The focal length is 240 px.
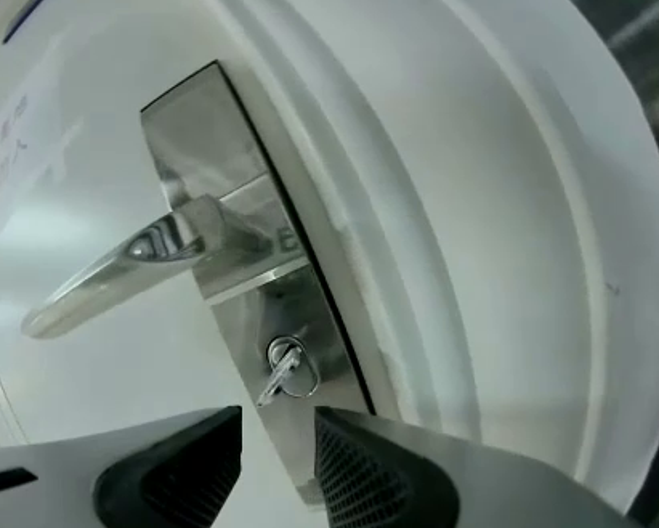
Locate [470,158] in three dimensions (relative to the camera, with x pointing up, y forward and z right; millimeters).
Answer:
(45, 98, 61)

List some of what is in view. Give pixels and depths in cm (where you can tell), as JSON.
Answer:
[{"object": "lever handle", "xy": [101, 283], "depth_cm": 6.8}, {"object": "white door", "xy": [45, 186]}, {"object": "key", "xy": [279, 368], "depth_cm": 13.0}, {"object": "metal lock plate", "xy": [279, 302], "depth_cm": 12.8}]

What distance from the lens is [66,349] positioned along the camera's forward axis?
131 millimetres

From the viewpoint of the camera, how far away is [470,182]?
9.9 centimetres

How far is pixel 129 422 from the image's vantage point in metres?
0.134

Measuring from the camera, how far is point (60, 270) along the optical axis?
0.433ft

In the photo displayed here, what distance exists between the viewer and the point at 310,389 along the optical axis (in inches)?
5.14

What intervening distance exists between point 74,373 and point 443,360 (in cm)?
29.5

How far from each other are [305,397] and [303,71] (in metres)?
0.178

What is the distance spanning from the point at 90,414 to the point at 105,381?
58 millimetres

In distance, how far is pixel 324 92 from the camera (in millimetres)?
106

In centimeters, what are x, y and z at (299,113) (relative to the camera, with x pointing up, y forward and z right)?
(7.3, 10.8, -1.2)

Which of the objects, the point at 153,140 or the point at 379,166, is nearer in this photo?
the point at 379,166

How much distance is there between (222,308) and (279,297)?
36mm

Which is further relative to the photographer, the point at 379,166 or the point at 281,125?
the point at 281,125

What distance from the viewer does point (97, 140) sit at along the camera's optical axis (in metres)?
0.133

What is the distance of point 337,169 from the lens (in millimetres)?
108
